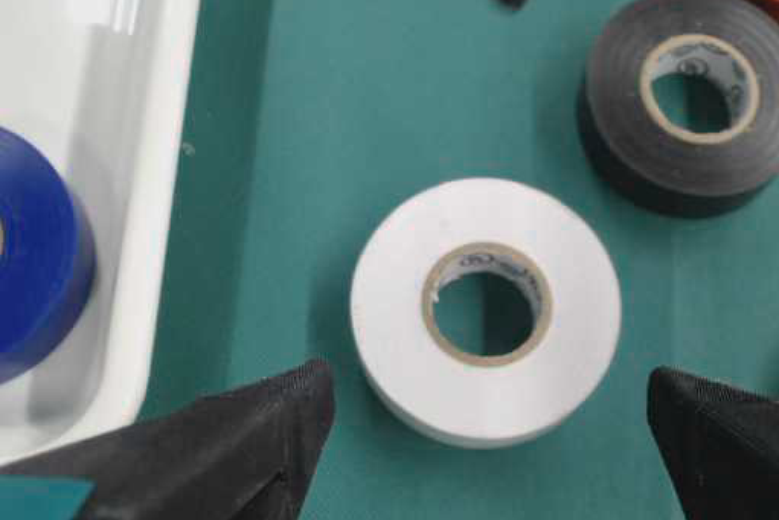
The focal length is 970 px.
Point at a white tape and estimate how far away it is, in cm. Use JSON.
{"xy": [395, 313], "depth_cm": 26.5}
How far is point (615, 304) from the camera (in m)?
0.271
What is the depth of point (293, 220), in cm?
28.8
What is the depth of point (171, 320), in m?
0.277
